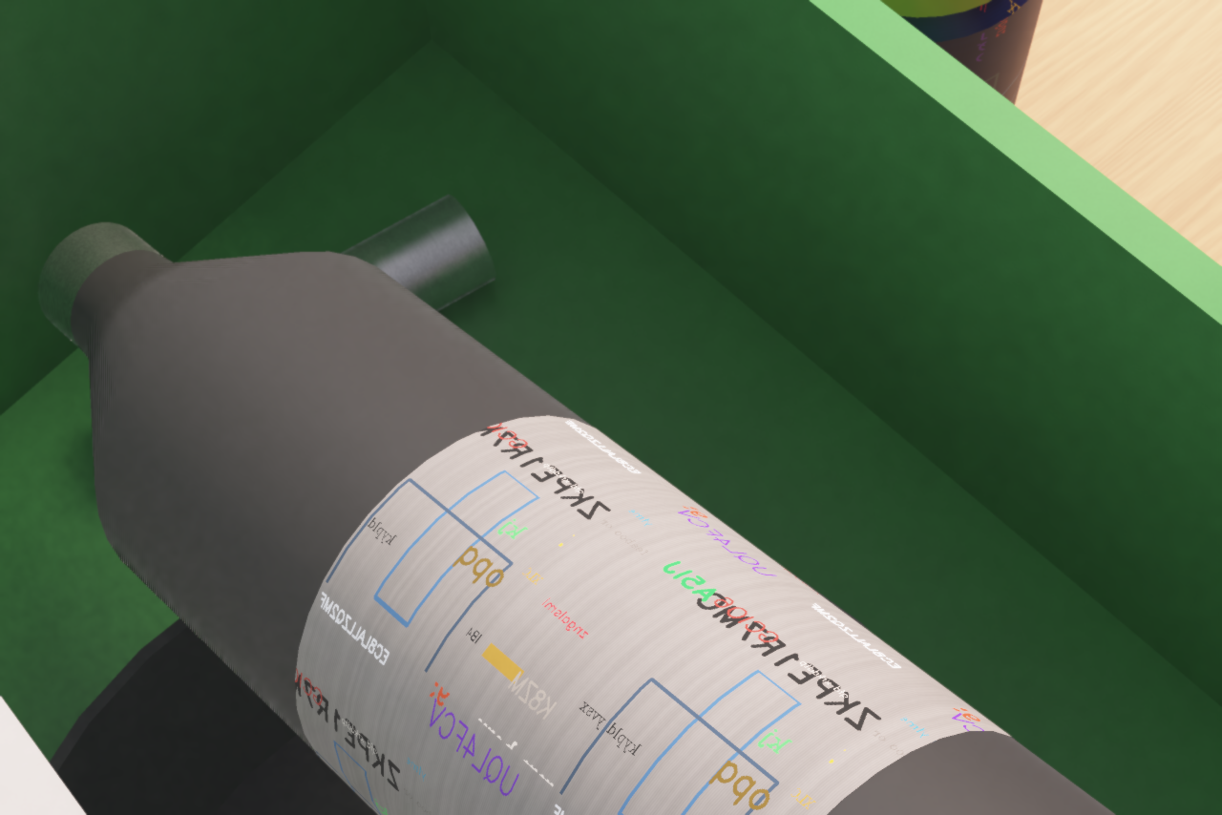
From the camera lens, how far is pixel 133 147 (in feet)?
2.01

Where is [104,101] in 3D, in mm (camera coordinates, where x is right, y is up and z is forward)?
(-126, 76, 588)

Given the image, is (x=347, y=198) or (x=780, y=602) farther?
(x=347, y=198)

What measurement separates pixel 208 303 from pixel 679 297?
0.643ft

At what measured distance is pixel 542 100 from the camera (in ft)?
2.19

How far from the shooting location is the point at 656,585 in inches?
16.71

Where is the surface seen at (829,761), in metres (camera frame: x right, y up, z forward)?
(0.036, -0.059, 0.390)

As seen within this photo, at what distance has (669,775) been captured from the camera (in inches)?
15.63

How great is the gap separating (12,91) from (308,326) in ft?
0.39

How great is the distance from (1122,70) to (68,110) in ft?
1.01

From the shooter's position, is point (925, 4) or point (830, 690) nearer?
point (830, 690)

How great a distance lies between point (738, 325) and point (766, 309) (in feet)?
0.04

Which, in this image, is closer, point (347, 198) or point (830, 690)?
point (830, 690)

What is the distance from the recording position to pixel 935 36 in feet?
1.89

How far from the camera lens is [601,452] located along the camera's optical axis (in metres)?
0.46

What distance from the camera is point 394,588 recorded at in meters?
0.44

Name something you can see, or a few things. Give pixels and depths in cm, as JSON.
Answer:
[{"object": "bottle", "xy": [478, 567], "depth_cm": 43.5}]

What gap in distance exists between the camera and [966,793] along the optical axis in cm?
38.5
